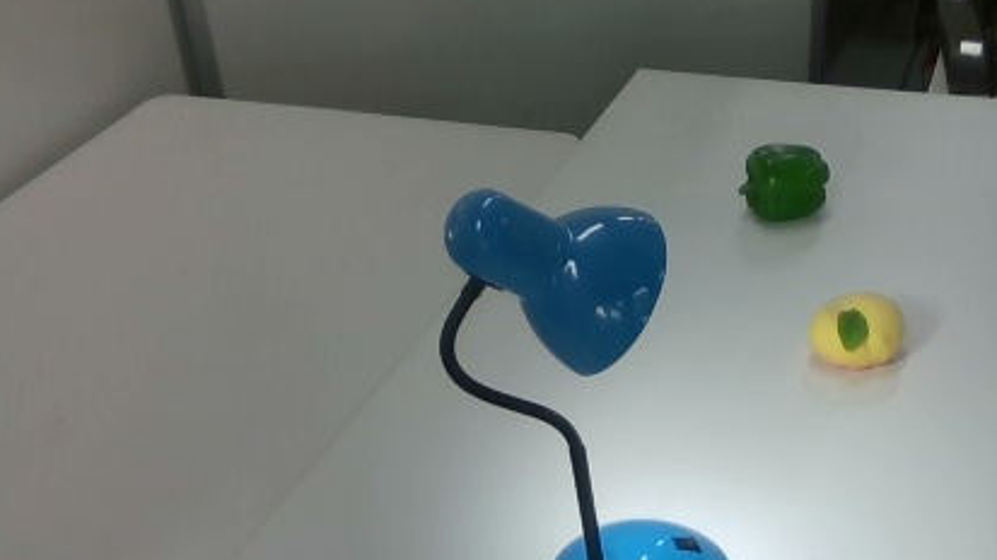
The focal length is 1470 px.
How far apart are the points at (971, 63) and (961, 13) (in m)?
0.061
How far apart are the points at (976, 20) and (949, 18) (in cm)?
1.9
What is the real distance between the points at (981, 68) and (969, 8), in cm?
7.9
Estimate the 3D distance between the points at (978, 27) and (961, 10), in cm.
2.3
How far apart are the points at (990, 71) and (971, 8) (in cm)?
9.2
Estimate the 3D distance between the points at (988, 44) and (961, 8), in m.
0.066
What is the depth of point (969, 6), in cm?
100.0
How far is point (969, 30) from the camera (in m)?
1.040
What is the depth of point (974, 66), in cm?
107.2
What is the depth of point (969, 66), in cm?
107.4
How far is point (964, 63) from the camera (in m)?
1.074
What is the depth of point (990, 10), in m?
1.039
